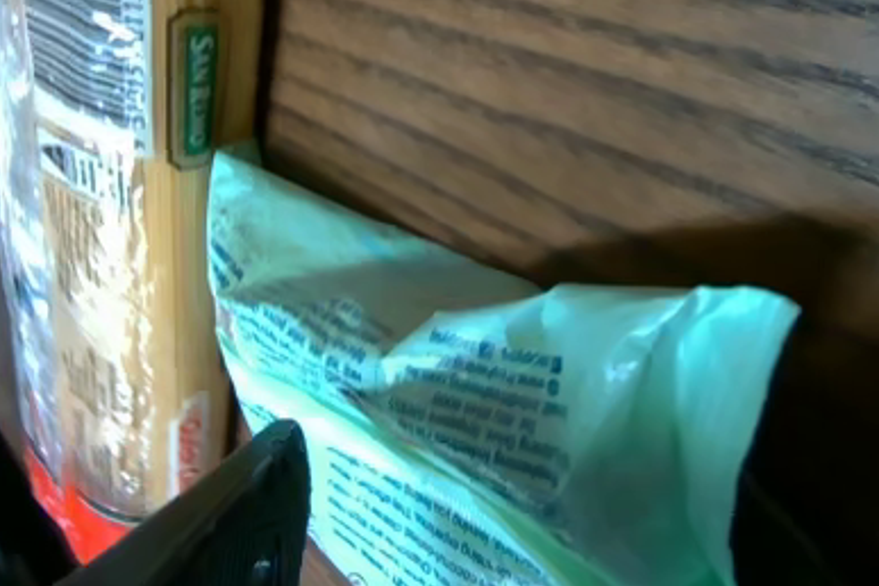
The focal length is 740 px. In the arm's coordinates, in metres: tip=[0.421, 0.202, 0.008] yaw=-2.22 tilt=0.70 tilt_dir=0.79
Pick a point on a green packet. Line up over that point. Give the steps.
Green packet: pixel (530, 419)
Going straight down, the gripper lands at: (498, 462)
Error right in the image ≈ 0.005 m
Error up in the image ≈ 0.010 m
Image right, in the arm's axes = (cos(yaw), sin(yaw)) = (cos(-2.22), sin(-2.22)) = (-0.605, -0.797)
Image up, in the arm's axes = (-sin(yaw), cos(yaw)) = (0.797, -0.605)
Move = error right × image right + error up × image up = 0.005 × (-0.605, -0.797) + 0.010 × (0.797, -0.605) = (0.005, -0.010) m
Goal = tip + move = (0.421, 0.202) + (0.005, -0.010) = (0.426, 0.192) m
Length of the move = √(0.005² + (-0.010)²) = 0.011 m
Already lined up (within 0.02 m)? 0.011 < 0.02, so yes
